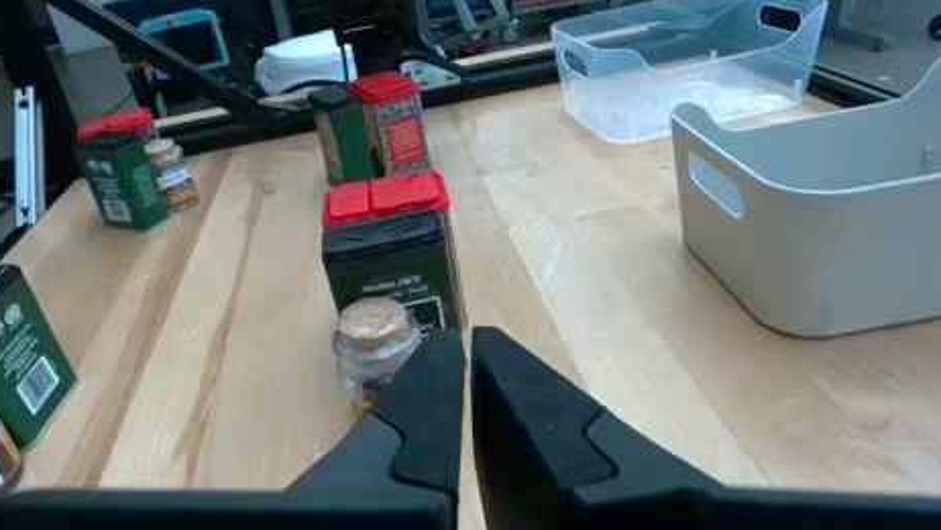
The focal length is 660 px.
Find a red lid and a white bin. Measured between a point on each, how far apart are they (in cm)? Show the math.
Red lid: pixel (383, 88), depth: about 53.0 cm
White bin: pixel (864, 213), depth: about 27.0 cm
Difference across the image: about 23.1 cm
Depth difference = 53.0 - 27.0 = 26.0 cm
Straight-line distance = sqrt(difference across the image^2 + depth difference^2) = sqrt(23.1^2 + 26.0^2) = 34.8 cm
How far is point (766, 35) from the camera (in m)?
0.608
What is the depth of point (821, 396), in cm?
27.9
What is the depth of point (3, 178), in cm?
74.8
